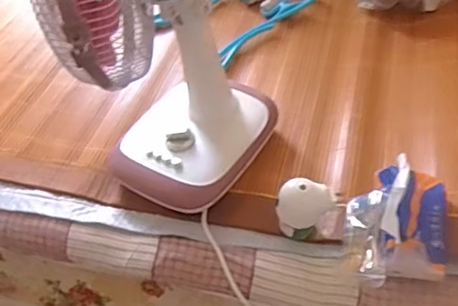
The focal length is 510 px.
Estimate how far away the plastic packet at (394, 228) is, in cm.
62.9
